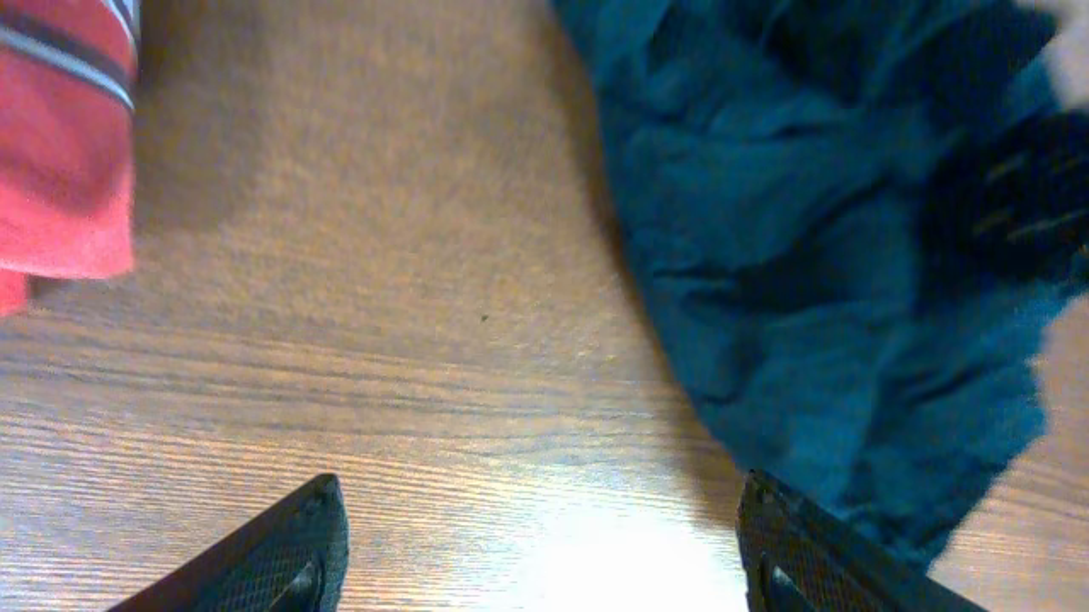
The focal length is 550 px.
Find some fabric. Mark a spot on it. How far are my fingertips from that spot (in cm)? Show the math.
Where the fingertips would meet: at (540, 502), depth ≈ 9.5 cm
Fabric: at (788, 107), depth ≈ 20.6 cm
Ahead = object depth - fingertip depth = 20.6 - 9.5 = 11.1 cm
Right of the fingertips ≈ 9.2 cm
Down from the fingertips ≈ -10.9 cm
Straight-line distance = sqrt(ahead^2 + right^2 + down^2) = sqrt(11.1^2 + 9.2^2 + (-10.9)^2) = 18.1 cm
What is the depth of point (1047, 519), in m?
0.352
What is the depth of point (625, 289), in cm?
25.3
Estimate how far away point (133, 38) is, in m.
0.165
